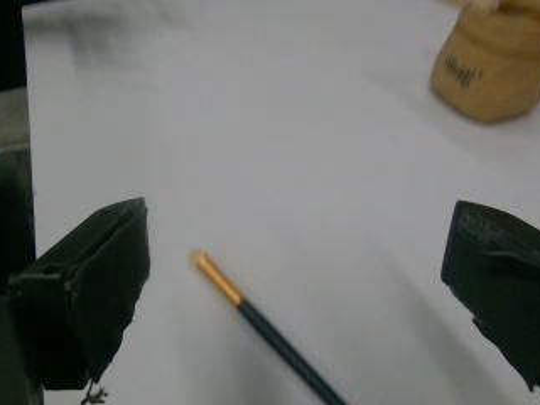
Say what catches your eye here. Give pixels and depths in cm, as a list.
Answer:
- tan sack-shaped pot (503, 64): 26.2 cm

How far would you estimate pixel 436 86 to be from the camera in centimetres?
32.0

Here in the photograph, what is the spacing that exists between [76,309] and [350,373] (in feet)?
0.461

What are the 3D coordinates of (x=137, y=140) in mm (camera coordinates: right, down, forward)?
(-106, -49, 290)

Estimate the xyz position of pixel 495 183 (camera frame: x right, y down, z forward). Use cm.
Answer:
(15.2, -1.3, 25.1)

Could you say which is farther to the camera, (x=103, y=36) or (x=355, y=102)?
(x=103, y=36)

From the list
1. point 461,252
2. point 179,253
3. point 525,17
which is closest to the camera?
point 461,252

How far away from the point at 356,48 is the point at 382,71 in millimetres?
56

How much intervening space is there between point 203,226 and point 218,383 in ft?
0.308

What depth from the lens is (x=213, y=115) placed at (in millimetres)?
312

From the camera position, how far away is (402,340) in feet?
0.585

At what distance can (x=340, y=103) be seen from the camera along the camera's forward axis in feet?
1.053

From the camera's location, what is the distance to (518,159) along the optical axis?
26.7cm

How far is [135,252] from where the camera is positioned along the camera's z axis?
0.274 feet

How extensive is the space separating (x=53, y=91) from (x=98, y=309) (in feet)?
1.156

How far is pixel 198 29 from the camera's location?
436 mm

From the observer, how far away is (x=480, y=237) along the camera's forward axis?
0.263 feet

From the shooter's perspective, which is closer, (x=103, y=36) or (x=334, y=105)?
(x=334, y=105)
